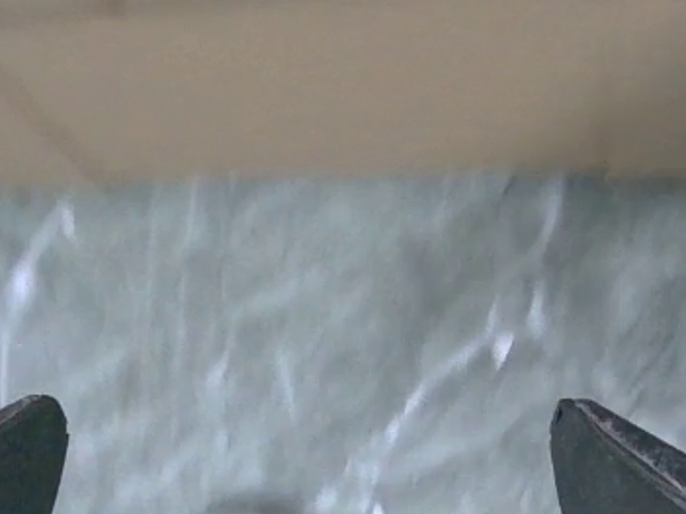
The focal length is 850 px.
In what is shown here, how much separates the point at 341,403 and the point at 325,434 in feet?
0.04

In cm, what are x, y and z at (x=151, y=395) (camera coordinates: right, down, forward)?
(-7.5, 5.4, 32.8)

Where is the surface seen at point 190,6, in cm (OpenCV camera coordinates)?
(-4.2, -6.8, 23.5)

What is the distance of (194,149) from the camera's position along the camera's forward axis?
1.081ft

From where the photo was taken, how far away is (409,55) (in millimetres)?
251

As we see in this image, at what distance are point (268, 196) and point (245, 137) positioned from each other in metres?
0.04

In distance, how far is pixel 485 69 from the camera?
0.834ft

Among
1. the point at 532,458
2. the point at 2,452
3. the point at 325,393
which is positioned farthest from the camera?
the point at 325,393

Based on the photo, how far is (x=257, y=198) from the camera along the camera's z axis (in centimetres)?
35.2

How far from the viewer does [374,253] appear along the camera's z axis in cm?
32.9

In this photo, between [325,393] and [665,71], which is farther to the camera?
[325,393]

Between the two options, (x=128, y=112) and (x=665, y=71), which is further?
(x=128, y=112)

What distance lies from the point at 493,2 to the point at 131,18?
0.10 meters

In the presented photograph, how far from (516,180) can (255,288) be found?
110 millimetres

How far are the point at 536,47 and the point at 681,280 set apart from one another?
0.354 ft

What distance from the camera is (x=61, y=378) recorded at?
341mm

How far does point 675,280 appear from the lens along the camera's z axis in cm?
29.7

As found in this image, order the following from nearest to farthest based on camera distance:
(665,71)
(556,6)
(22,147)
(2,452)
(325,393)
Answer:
1. (2,452)
2. (556,6)
3. (665,71)
4. (325,393)
5. (22,147)

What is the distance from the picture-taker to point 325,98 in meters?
0.28

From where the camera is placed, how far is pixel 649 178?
314 millimetres

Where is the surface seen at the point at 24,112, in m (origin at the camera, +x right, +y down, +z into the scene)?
(-0.115, -0.052, 0.307)

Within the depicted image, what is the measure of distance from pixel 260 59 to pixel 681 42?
119 mm

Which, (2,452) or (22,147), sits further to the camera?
(22,147)
